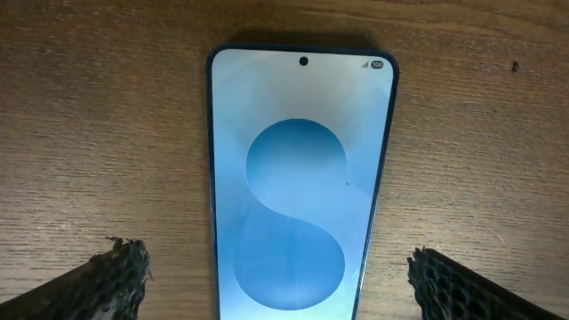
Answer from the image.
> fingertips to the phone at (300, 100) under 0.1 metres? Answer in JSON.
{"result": true}
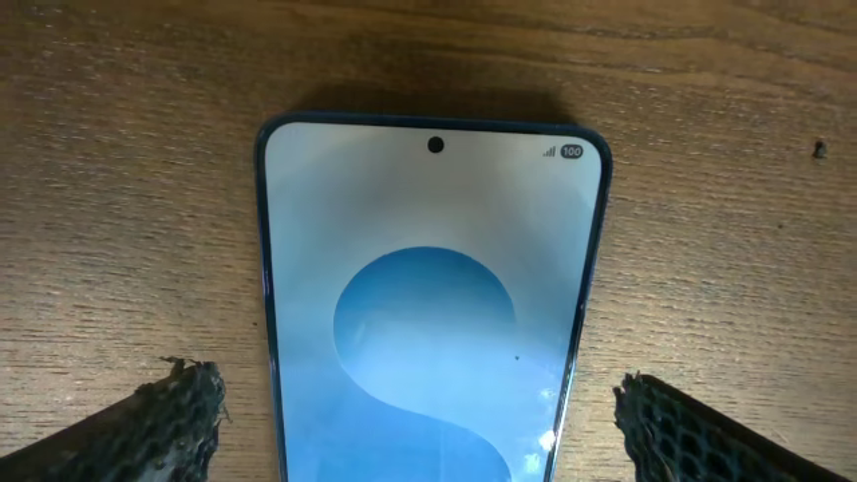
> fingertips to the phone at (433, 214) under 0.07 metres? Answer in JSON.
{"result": true}
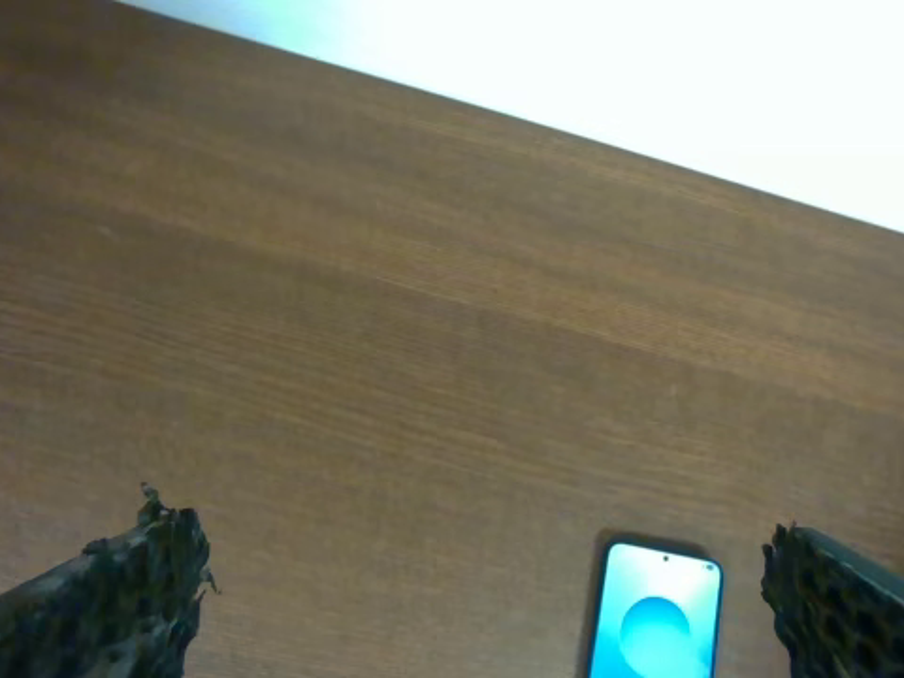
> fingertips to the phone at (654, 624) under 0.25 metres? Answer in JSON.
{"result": false}
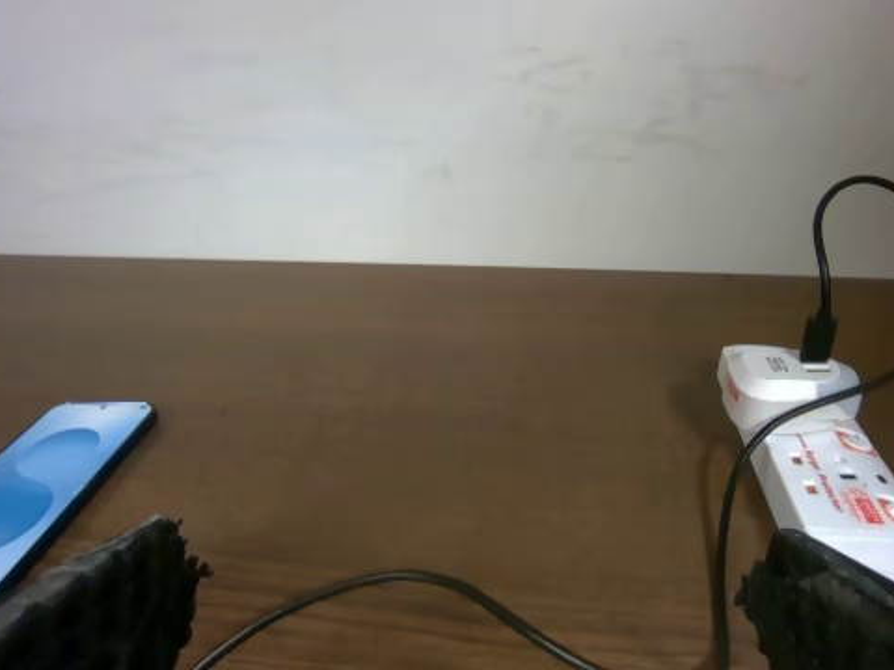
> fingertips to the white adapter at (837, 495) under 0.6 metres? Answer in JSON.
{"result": true}
